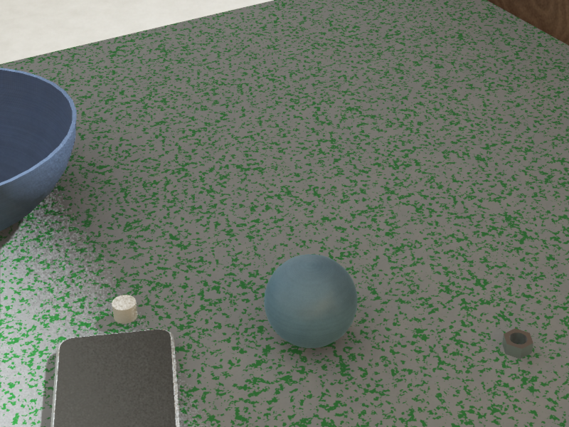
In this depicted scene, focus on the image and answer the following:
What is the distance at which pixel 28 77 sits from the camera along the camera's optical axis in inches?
30.87

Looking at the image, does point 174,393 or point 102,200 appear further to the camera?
point 102,200

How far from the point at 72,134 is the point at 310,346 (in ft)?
0.77

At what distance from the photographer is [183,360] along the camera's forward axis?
61.9 centimetres

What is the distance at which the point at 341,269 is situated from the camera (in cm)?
60.9

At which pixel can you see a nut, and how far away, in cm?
(518, 339), 62.4 cm

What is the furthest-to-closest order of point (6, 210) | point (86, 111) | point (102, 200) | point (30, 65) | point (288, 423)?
point (30, 65) > point (86, 111) > point (102, 200) > point (6, 210) > point (288, 423)

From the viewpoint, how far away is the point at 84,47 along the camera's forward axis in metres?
0.98

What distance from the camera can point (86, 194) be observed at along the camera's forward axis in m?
0.77

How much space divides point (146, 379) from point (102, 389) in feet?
0.09

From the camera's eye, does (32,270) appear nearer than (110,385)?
No

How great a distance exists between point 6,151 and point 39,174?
5.14 inches

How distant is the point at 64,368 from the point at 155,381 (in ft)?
0.18

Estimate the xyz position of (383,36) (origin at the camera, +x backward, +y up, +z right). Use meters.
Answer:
(-0.989, 0.172, 0.096)

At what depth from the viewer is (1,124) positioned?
80.2 cm

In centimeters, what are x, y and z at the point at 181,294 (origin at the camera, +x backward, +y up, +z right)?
(-67.1, -5.4, -6.8)

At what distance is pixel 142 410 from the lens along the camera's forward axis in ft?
1.88

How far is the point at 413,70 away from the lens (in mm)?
929
